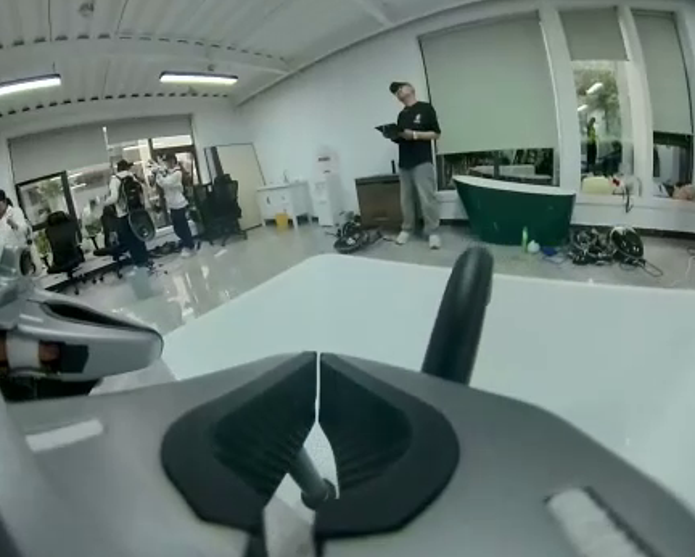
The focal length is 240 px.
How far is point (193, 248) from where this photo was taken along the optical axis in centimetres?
338.5

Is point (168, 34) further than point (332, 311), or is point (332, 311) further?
point (168, 34)

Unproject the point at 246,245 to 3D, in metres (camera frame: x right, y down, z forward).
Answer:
(-1.466, -0.459, 3.340)

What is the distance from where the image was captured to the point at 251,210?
176.62 inches

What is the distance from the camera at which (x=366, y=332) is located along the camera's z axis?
0.734 m

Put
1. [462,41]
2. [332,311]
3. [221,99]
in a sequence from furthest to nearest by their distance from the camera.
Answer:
1. [221,99]
2. [462,41]
3. [332,311]

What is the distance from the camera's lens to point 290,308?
0.730 meters

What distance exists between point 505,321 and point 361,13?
347.2 cm

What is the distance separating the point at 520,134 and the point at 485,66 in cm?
88.9

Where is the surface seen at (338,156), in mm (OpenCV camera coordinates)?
(-109, -1856, 3430)

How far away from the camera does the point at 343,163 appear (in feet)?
11.274

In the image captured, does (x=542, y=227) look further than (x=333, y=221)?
No

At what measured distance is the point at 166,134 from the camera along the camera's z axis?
130.34 inches

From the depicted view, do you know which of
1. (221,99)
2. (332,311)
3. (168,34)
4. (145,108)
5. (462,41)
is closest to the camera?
(332,311)

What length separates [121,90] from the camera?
2.171 meters

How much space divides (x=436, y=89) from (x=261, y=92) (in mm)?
3213

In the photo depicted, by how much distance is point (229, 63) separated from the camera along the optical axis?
2.208 metres

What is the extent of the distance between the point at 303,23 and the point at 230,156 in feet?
9.099

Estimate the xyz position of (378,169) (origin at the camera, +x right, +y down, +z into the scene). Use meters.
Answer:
(0.468, -1.515, 3.208)

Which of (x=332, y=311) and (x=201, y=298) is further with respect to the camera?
(x=201, y=298)

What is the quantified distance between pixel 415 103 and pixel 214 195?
330.0 centimetres

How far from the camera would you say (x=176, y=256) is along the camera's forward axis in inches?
125.56

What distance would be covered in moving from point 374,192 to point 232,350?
2633mm
